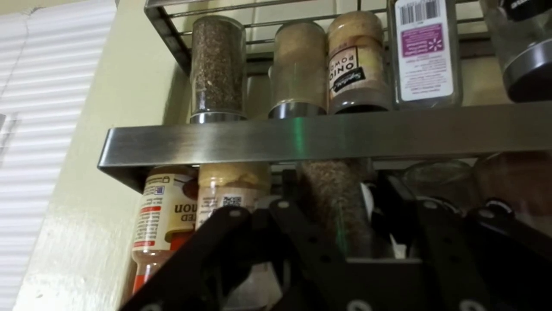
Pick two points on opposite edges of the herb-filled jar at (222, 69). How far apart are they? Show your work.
True size ≈ 4.1 cm
Opposite edges: (191, 69), (245, 70)
Size in pixels = √((245 - 191)² + (70 - 69)²) = 54 px
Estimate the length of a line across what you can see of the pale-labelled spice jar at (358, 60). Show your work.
True size ≈ 3.9 cm
Opposite edges: (328, 63), (383, 59)
Size in pixels = √((383 - 328)² + (63 - 59)²) = 55 px
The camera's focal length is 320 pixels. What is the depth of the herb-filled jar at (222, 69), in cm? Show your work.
Distance from the camera = focal length × true size / size in pixels = 320 × 4.1 / 54 = 24.3 cm
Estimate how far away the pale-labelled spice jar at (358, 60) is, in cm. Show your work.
Distance from the camera = focal length × true size / size in pixels = 320 × 3.9 / 55 = 22.7 cm
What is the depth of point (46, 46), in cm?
48.7
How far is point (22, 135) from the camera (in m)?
0.422
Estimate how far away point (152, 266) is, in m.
0.187
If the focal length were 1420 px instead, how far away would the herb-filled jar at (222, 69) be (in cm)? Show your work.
Distance from the camera = focal length × true size / size in pixels = 1420 × 4.1 / 54 = 107.8 cm
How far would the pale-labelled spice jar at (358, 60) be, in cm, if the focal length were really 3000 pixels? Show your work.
Distance from the camera = focal length × true size / size in pixels = 3000 × 3.9 / 55 = 212.7 cm
